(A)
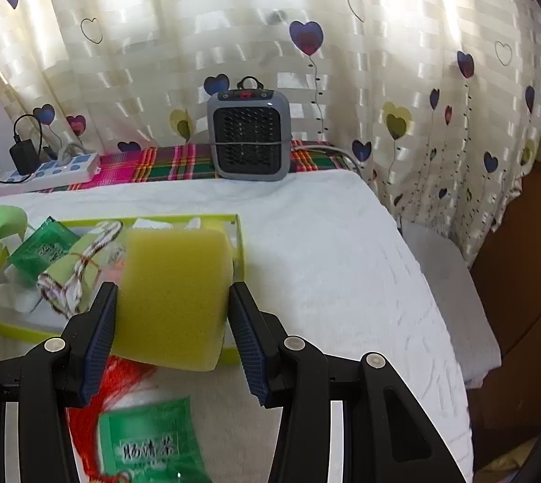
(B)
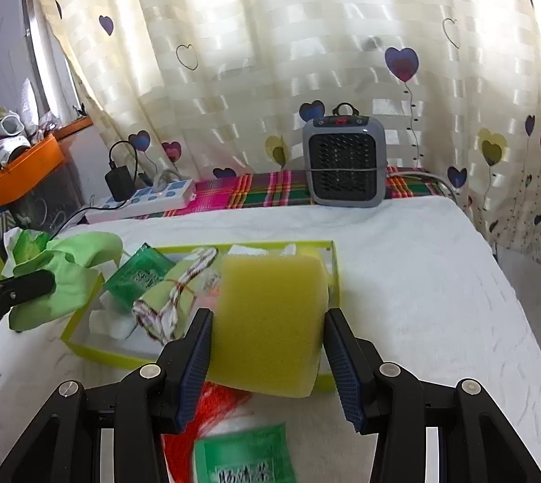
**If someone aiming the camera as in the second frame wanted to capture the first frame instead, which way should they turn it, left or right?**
Right

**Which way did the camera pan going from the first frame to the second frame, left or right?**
Left

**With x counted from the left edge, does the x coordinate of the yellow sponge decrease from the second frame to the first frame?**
Yes

